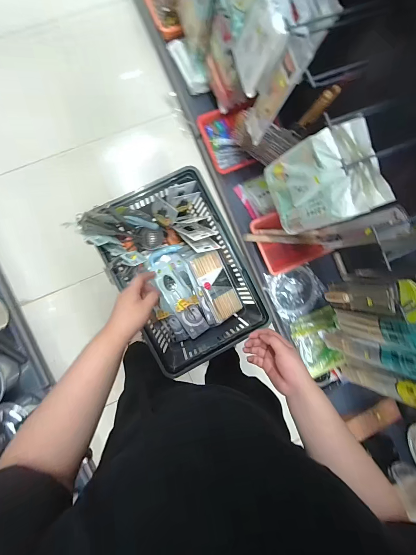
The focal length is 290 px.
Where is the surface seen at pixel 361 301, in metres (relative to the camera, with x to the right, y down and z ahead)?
(0.413, 0.066, 0.774)

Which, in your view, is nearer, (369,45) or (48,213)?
(369,45)

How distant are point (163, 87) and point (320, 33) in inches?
47.76

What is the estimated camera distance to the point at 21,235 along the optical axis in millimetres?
1415

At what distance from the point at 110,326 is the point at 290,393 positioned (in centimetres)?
33.0

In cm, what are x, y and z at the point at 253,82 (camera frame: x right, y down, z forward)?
(12.8, -54.9, 80.7)

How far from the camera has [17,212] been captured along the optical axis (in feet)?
4.559

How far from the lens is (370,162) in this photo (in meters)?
0.651

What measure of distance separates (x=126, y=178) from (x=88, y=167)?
7.70 inches

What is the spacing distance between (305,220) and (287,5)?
483 millimetres

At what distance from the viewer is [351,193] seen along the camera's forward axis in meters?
0.671

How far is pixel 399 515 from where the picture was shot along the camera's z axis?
0.410 metres

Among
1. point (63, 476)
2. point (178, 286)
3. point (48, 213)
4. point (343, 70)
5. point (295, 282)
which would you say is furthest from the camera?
point (48, 213)

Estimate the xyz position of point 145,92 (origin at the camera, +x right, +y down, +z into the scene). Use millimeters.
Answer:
(-367, -1077, 1673)

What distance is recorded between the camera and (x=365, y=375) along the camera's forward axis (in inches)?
37.62

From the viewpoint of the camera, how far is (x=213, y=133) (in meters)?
1.228

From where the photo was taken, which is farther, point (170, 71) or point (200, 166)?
point (200, 166)

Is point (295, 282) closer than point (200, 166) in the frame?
Yes

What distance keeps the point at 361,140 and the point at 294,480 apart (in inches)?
27.20

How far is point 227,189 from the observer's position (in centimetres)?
130.9

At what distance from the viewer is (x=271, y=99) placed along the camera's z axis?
79.5 cm

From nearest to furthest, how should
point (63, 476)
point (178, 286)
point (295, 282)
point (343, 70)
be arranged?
point (63, 476) → point (343, 70) → point (178, 286) → point (295, 282)

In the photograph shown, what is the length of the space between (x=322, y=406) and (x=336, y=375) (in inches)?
36.10
